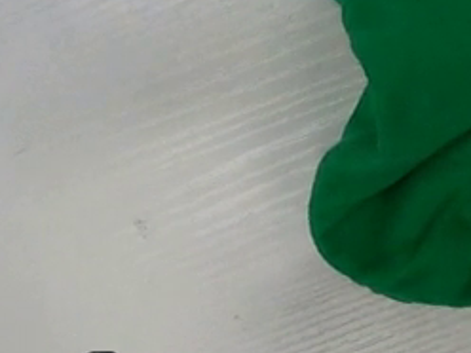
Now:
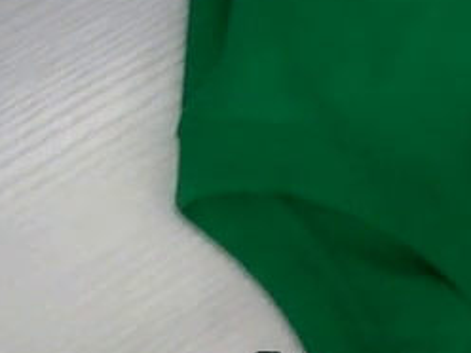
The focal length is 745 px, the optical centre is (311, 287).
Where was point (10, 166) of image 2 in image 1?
out of view
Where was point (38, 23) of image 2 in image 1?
out of view
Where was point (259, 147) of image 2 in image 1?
out of view
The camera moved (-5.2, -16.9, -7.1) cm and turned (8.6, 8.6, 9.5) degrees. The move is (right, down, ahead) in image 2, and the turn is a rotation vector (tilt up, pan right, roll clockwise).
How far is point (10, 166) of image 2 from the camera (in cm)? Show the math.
Same point in image 1: out of view, so can't triangulate
Depth ≈ 22.7 cm
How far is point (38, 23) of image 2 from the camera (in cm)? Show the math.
Same point in image 1: out of view, so can't triangulate
Depth ≈ 21.9 cm
